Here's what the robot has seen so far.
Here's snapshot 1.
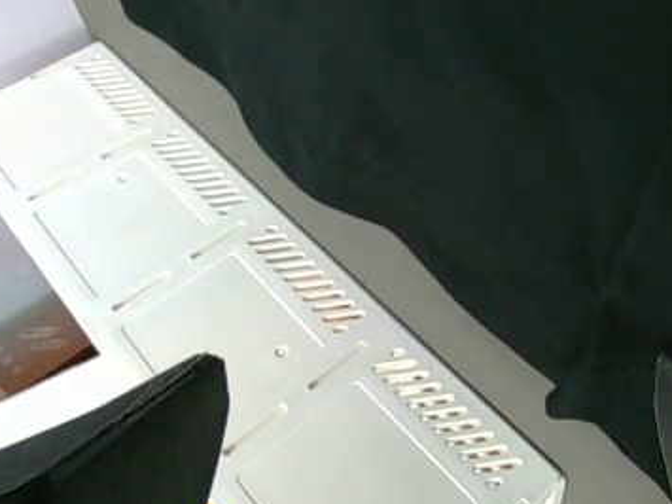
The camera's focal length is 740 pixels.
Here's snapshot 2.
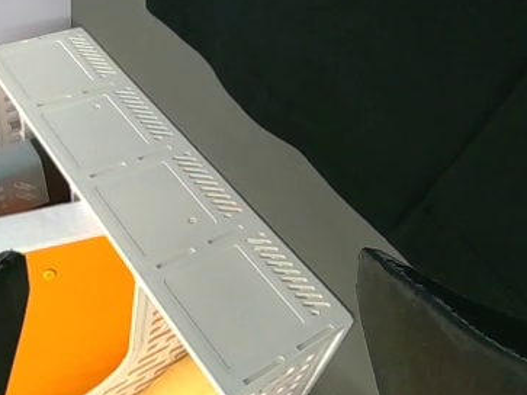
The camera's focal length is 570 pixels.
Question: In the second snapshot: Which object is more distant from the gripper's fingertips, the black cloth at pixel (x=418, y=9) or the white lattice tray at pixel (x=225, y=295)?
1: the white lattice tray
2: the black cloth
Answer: 1

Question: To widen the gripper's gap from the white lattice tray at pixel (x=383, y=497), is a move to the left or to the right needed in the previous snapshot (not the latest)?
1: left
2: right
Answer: 2

